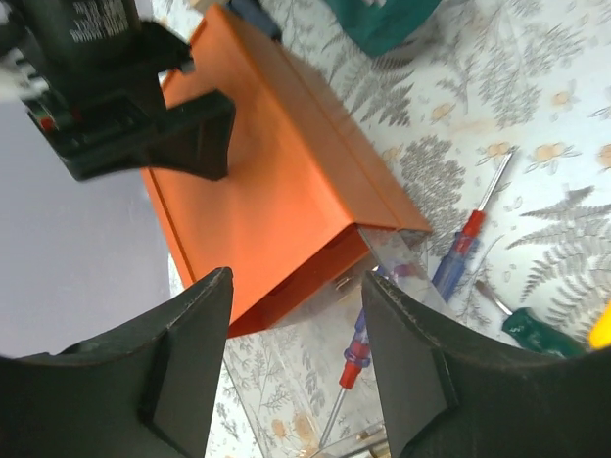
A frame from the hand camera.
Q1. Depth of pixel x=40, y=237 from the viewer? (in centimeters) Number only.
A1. 47.7

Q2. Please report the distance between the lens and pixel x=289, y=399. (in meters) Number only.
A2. 0.434

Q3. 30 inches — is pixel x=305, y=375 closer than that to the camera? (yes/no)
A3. Yes.

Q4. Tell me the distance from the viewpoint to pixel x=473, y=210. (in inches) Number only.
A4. 12.3

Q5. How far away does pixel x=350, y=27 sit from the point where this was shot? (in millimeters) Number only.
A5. 346

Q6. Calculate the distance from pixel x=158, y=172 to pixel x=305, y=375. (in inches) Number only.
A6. 10.3

